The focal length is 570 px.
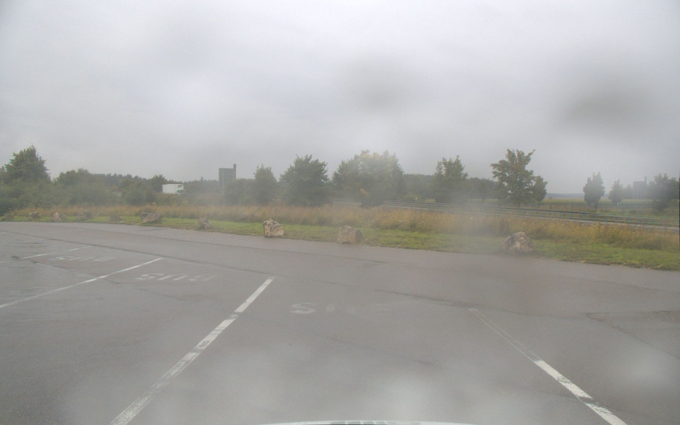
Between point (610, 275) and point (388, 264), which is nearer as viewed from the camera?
point (610, 275)

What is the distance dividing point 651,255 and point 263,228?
16.3m

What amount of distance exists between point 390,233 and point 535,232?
5337mm

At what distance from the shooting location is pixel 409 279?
11976 mm

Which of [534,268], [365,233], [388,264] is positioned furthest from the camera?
[365,233]

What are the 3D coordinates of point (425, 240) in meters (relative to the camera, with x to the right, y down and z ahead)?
(2.71, 1.01, 19.50)

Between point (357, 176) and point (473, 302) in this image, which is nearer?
point (473, 302)

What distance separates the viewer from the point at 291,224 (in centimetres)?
2673

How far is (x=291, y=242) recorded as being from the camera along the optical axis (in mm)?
20684

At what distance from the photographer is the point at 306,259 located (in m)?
15.9

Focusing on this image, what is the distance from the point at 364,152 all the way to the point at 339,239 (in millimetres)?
38419

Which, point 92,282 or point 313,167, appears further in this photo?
point 313,167

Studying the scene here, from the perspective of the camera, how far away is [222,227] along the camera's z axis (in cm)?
2756

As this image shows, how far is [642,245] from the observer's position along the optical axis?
15839mm

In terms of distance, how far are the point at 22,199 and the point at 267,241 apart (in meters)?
62.5

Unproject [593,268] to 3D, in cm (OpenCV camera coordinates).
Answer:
(572, 131, 1319)

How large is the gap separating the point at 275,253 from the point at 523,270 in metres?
7.47

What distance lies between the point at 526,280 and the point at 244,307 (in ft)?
19.5

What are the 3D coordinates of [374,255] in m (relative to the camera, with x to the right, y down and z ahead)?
(0.82, 1.27, 16.45)

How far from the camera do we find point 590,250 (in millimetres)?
15696

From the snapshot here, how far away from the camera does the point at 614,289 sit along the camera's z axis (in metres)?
10.3

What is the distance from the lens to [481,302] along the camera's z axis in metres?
9.51

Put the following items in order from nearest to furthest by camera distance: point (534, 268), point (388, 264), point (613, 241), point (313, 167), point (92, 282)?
point (92, 282)
point (534, 268)
point (388, 264)
point (613, 241)
point (313, 167)
